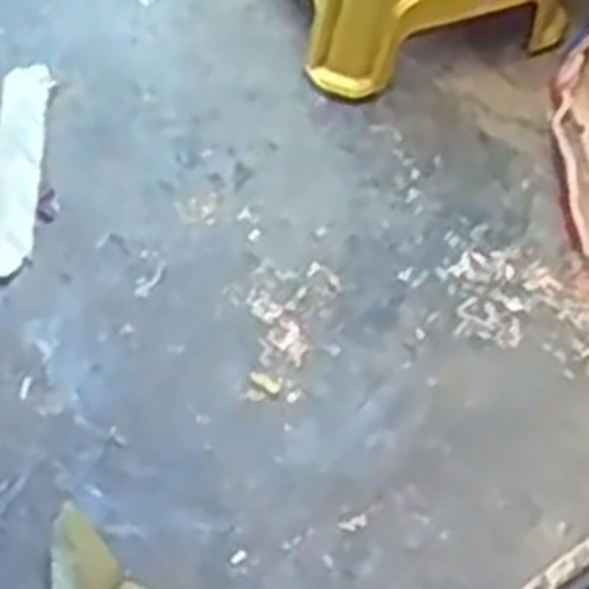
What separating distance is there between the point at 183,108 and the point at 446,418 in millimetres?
519

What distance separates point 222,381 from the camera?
1625mm

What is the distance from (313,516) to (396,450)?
13.4 cm

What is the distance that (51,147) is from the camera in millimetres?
1710

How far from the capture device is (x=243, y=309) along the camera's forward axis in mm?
1667

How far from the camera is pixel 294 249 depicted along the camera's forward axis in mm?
1706

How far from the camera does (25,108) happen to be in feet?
5.626

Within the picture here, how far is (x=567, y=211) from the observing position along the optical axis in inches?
70.31

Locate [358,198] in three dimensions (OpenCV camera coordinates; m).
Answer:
(0.079, -0.121, 1.761)

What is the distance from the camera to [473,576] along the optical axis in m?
1.564

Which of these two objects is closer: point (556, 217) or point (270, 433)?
point (270, 433)

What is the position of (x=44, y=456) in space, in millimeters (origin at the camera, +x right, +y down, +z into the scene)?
(-277, 180, 1527)

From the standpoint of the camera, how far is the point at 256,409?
161.1 centimetres

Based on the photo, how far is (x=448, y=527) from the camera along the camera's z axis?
5.213 ft

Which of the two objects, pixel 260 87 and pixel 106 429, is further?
pixel 260 87

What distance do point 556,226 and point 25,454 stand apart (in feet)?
2.391

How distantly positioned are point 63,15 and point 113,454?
0.593 m

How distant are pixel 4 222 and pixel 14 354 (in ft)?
0.562

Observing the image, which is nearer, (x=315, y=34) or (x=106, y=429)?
(x=106, y=429)

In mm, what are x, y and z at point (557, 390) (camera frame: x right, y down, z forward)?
(309, 113, 1700)

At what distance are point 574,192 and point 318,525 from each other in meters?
0.551
